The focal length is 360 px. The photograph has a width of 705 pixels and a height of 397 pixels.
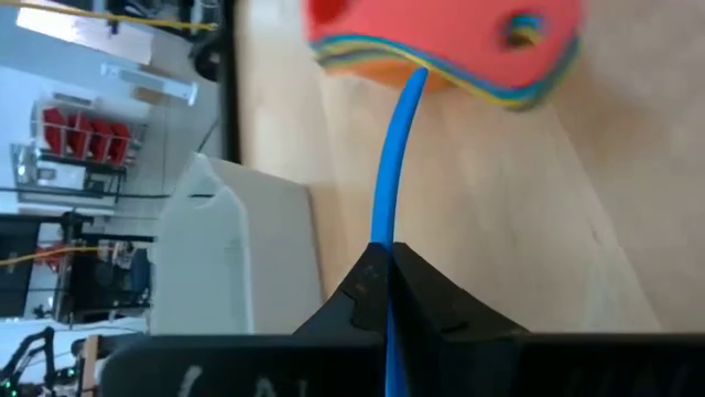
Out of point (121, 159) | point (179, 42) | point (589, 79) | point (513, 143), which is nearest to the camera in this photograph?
point (589, 79)

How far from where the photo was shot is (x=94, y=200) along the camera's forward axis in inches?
171.22

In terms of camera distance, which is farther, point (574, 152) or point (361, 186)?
point (361, 186)

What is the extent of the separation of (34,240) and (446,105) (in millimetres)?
2748

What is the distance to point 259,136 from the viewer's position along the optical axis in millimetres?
372

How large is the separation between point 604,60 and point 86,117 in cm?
525.7

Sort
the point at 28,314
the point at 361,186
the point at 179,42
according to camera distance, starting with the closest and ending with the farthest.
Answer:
the point at 361,186, the point at 28,314, the point at 179,42

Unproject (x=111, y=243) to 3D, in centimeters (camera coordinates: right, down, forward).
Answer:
(-170.3, 28.7, 247.2)

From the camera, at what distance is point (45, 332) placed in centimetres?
219.8

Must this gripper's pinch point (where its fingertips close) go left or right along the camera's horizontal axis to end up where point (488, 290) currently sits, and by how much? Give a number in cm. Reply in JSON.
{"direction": "right", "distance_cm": 4.7}

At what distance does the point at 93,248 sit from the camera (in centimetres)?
233.0

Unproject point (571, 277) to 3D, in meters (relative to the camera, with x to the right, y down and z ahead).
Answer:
(0.079, 0.027, 0.129)

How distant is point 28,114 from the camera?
12.526ft

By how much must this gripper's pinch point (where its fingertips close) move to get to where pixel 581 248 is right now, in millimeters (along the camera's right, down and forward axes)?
(71, -2, 18)

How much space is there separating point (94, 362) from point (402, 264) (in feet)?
8.225

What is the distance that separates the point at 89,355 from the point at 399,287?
2.511 metres

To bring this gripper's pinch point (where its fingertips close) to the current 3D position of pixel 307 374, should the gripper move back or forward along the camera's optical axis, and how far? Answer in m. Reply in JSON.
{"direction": "back", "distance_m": 0.073}

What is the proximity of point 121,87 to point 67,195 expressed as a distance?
145.9 centimetres

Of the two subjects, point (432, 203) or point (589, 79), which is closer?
point (589, 79)

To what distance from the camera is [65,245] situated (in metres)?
2.185

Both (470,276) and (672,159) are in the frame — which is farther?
(470,276)

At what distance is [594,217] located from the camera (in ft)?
0.411

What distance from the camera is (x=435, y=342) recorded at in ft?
0.202

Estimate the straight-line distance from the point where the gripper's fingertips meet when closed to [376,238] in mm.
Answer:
11

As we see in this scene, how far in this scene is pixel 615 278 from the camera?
0.118m

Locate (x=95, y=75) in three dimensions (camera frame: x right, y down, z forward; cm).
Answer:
(-284.8, -138.4, 386.3)

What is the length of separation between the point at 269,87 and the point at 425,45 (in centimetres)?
28.6
